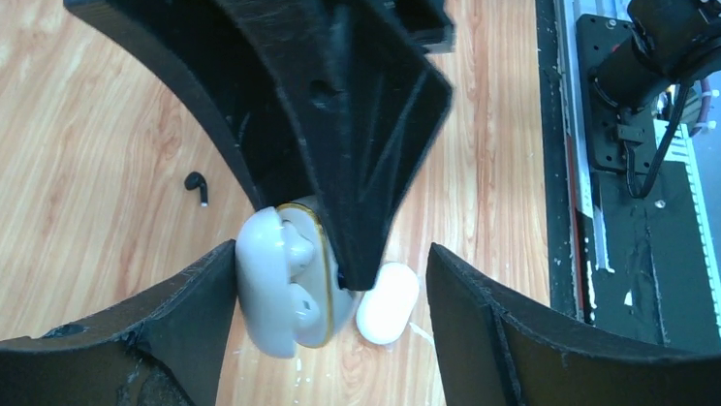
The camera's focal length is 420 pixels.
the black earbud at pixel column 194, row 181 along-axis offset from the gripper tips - 6.5 in
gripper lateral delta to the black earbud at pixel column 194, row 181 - 4.9 in left
